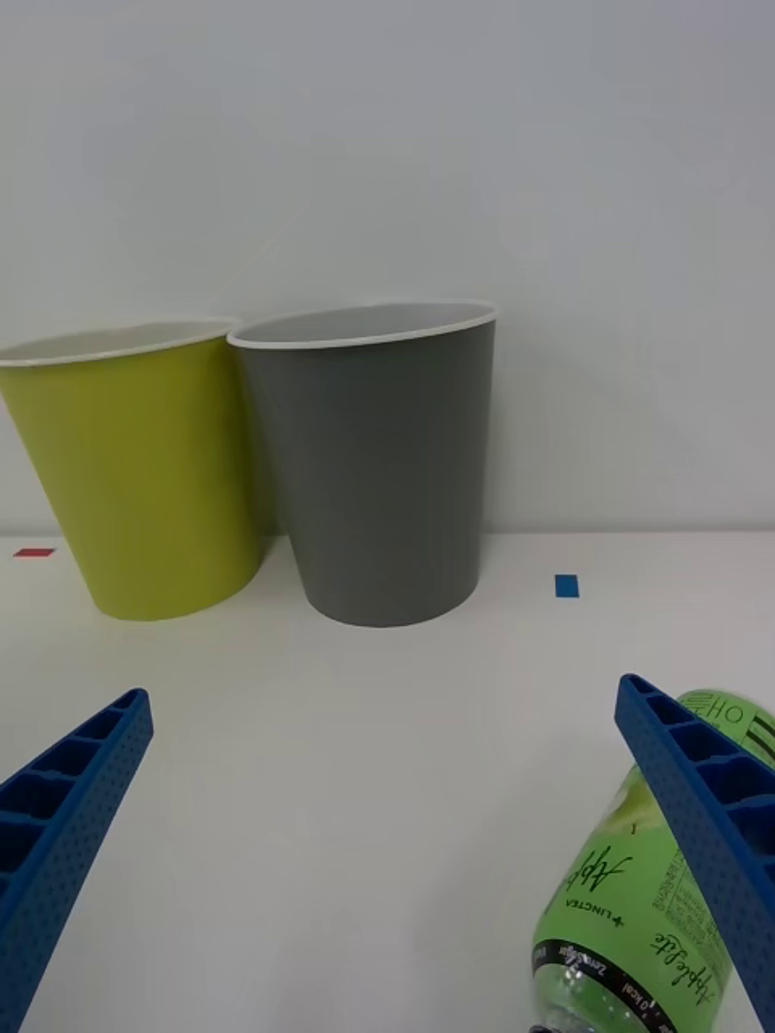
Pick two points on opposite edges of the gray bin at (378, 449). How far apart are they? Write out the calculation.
Real size ≈ 28.5 cm
Edge pixels: (361, 307), (396, 623)
Apparent size = √((396 - 361)² + (623 - 307)²) = 318 px
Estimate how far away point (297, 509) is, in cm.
48.8
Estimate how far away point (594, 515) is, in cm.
63.6
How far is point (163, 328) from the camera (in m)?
0.616
